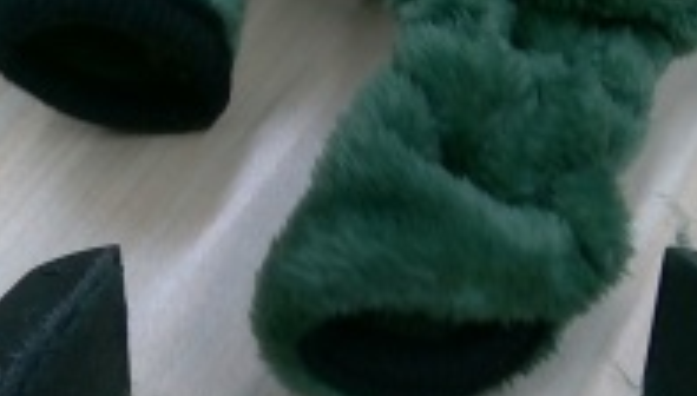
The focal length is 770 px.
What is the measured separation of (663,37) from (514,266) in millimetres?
52

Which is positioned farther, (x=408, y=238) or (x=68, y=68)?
(x=68, y=68)

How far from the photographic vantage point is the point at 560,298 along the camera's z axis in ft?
0.37

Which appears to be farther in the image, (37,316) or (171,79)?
(171,79)

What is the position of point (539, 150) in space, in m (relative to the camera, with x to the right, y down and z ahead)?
(0.028, -0.007, 0.115)

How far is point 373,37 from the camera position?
0.17 m

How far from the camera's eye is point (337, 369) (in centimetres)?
11.5

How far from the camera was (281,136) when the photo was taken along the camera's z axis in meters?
0.15

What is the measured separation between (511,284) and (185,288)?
0.196ft

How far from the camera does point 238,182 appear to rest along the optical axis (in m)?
0.15

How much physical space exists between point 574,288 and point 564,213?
0.01 metres

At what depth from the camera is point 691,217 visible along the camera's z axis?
151 millimetres

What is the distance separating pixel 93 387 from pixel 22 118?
8.4cm

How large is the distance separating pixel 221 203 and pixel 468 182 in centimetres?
5.3

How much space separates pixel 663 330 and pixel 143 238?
90 millimetres

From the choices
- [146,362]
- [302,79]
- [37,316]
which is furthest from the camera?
[302,79]

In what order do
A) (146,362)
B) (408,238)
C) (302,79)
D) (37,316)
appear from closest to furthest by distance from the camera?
(37,316) < (408,238) < (146,362) < (302,79)

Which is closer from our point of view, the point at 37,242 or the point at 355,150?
the point at 355,150

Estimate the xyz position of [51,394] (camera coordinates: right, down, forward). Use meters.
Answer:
(-0.030, 0.020, 0.074)

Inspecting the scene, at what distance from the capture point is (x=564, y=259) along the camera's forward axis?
111 mm

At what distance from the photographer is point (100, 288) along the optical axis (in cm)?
8.8

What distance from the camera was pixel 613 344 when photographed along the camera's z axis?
0.453ft

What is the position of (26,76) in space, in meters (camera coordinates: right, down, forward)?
(-0.058, -0.022, 0.138)
